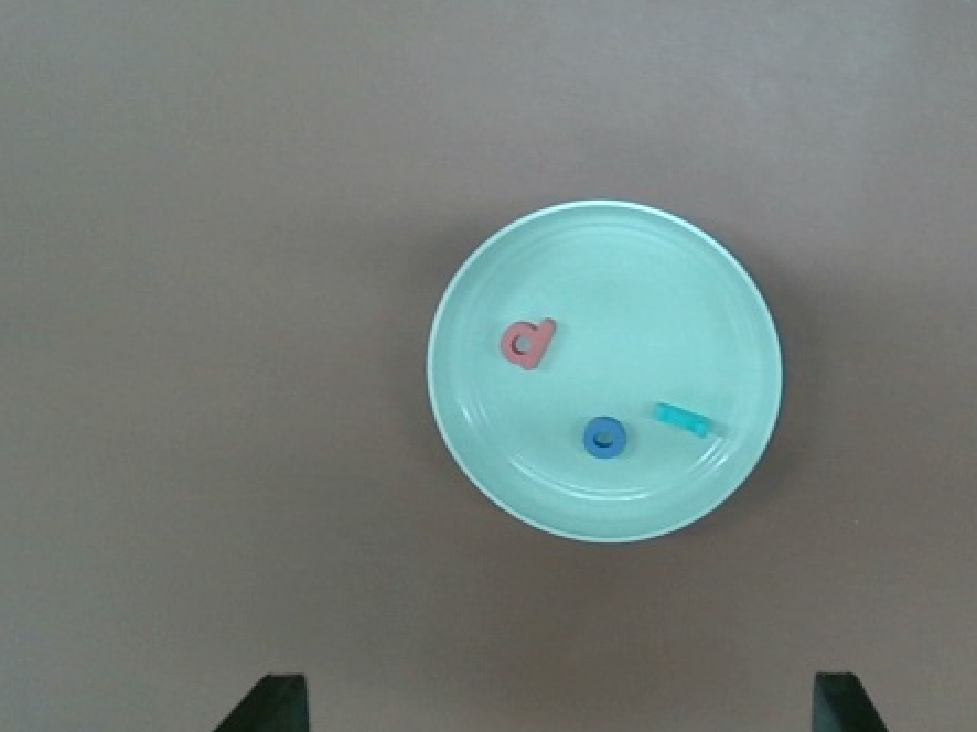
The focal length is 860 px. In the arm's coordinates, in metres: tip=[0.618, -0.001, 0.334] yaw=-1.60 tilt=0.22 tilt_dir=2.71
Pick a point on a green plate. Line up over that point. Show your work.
Green plate: at (634, 285)
Where the gripper would land: (651, 306)
Error right in the image ≈ -0.009 m
Error up in the image ≈ 0.012 m
Image right, in the arm's axes = (cos(yaw), sin(yaw)) = (cos(-1.60), sin(-1.60)) = (-0.029, -1.000)
Image up, in the arm's axes = (-sin(yaw), cos(yaw)) = (1.000, -0.029)
Move = error right · image right + error up · image up = -0.009 · (-0.029, -1.000) + 0.012 · (1.000, -0.029) = (0.012, 0.009) m
Goal = tip + move = (0.618, -0.001) + (0.012, 0.009) = (0.630, 0.008) m
Distance to move = √(0.012² + 0.009²) = 0.015 m
Lined up before moving (within 0.02 m)? 0.015 < 0.02, so yes
